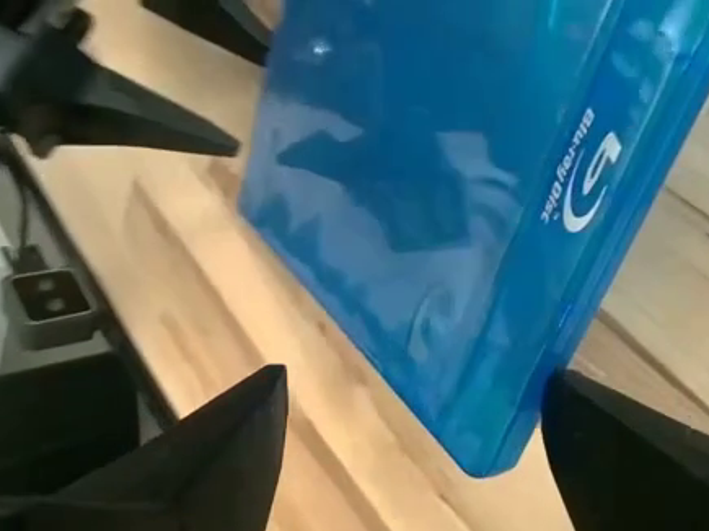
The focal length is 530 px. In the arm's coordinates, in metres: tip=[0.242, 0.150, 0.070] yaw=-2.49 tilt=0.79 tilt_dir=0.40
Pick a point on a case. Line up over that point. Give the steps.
Case: pixel (499, 447)
Going straight down, the gripper lands at: (577, 320)
Gap right in the picture ≈ 0.015 m (as if seen from straight overhead; perspective puts the point's pixel left of the landing spot)
Gap up in the picture ≈ -0.012 m
Picture right, in the arm's axes = (cos(yaw), sin(yaw)) = (cos(-2.49), sin(-2.49)) = (-0.795, -0.606)
Picture up, in the arm's axes = (-sin(yaw), cos(yaw)) = (0.606, -0.795)
Move = gap right × picture right + gap up × picture up = 0.015 × (-0.795, -0.606) + (-0.012) × (0.606, -0.795) = (-0.019, 0.000) m
New position = tip + move = (0.242, 0.150) + (-0.019, 0.000) = (0.223, 0.150) m
Distance to move = √((-0.019)² + 0.000²) = 0.019 m
Lined up before moving (within 0.02 m)? 0.019 < 0.02, so yes
